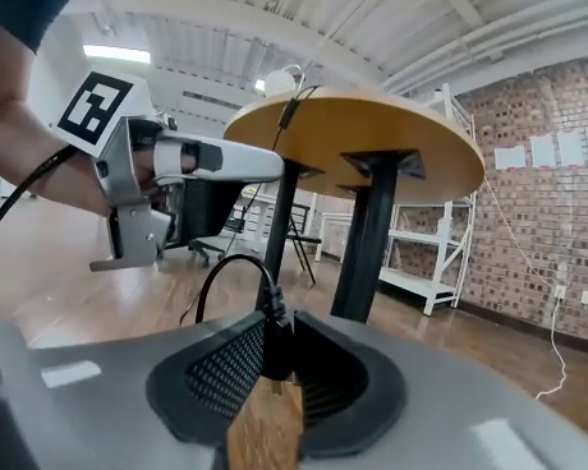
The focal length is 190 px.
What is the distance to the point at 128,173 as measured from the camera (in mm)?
96

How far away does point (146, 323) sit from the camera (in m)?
0.555

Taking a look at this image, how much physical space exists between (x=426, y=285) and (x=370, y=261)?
1.300 meters

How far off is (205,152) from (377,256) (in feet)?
1.637

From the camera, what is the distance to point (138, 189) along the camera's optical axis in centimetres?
10.4

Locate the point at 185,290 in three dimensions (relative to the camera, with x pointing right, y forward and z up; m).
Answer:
(-0.554, 0.904, -0.295)

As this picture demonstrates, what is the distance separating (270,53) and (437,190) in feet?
8.950

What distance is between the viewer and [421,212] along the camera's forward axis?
1834 mm

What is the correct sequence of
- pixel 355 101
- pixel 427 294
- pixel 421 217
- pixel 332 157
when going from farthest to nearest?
1. pixel 421 217
2. pixel 427 294
3. pixel 332 157
4. pixel 355 101

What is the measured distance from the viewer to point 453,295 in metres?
1.388

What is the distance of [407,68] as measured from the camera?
57.16 inches

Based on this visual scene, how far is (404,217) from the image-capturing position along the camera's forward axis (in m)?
2.021

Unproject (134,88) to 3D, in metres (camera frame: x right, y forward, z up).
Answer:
(-0.107, 0.085, 0.097)

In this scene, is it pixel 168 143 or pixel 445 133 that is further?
pixel 445 133

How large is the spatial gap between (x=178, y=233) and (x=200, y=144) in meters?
0.079

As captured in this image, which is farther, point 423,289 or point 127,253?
point 423,289

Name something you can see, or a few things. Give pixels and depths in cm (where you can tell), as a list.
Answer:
- round wooden table (358, 133): 36.6 cm
- black plug (274, 349)

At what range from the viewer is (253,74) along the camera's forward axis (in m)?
2.380
